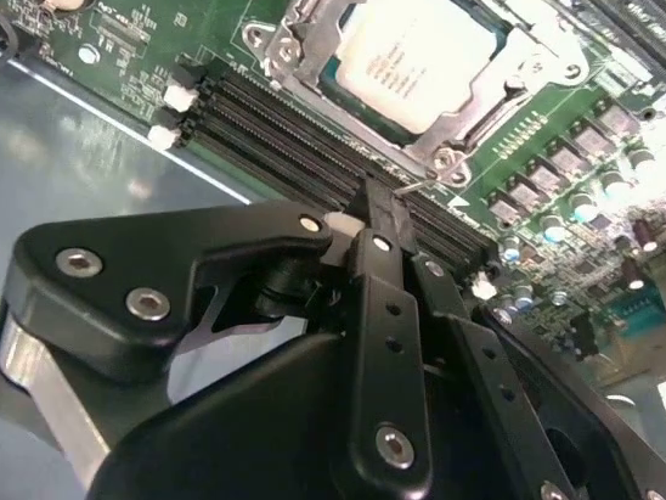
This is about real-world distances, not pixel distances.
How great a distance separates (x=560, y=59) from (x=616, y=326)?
0.141 metres

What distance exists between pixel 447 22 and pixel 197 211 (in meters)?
0.103

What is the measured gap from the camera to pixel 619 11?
141mm

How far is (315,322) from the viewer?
11.1 centimetres

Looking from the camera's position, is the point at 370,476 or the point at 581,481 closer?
the point at 370,476

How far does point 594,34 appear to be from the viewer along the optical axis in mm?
148

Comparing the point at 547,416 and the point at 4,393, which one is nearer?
the point at 4,393

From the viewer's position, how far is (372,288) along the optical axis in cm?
9.4

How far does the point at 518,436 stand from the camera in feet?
0.245

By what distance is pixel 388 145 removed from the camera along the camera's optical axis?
18.9 cm

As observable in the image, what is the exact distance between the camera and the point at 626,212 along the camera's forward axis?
0.626 ft

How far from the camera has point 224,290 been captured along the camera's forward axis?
0.096 metres

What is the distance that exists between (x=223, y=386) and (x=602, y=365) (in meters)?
0.208

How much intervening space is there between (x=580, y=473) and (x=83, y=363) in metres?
0.088

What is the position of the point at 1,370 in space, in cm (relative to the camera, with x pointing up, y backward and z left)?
(-1.9, -7.7, 5.2)

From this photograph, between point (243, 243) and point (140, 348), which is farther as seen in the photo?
point (243, 243)

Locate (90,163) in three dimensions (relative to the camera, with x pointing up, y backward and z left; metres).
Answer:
(0.033, -0.185, 0.093)

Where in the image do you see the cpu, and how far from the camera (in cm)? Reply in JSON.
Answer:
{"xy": [425, 49], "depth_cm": 15.5}
